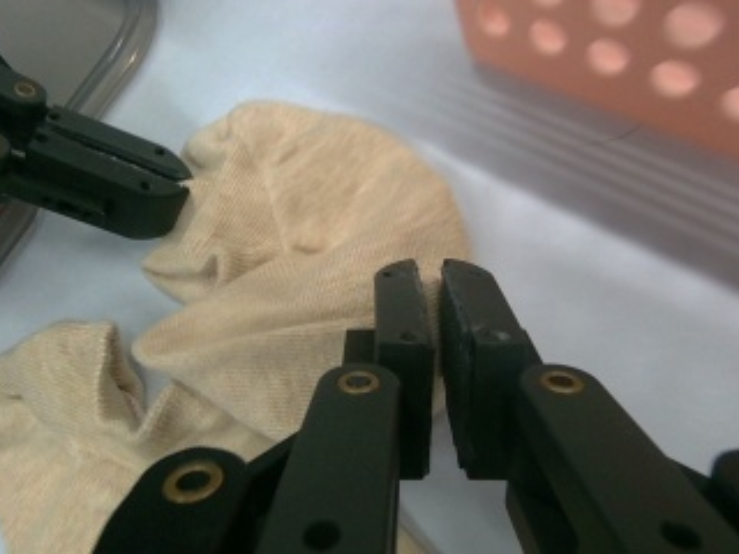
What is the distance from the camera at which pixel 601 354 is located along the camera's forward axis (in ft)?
0.37

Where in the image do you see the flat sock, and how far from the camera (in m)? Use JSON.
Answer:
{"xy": [49, 405], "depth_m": 0.138}

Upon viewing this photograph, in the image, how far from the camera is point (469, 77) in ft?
0.48

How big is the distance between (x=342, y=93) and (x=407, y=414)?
4.56 inches

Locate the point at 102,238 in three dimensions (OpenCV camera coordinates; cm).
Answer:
(-9.0, -1.3, 17.2)

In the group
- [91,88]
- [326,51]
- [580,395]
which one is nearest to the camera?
[580,395]

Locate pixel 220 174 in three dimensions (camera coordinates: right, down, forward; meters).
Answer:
(-0.041, -0.028, 0.139)

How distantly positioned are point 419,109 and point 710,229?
8.3cm

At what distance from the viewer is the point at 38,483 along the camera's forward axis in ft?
0.48

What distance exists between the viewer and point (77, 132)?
0.14 meters

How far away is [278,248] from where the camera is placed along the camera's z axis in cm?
13.1

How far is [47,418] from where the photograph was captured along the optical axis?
0.14 m

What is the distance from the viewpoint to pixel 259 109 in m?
0.15

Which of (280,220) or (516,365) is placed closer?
(516,365)

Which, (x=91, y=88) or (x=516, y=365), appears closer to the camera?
(x=516, y=365)

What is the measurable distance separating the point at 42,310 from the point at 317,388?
14.5cm

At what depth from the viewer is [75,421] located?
136 millimetres

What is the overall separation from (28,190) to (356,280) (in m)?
0.09
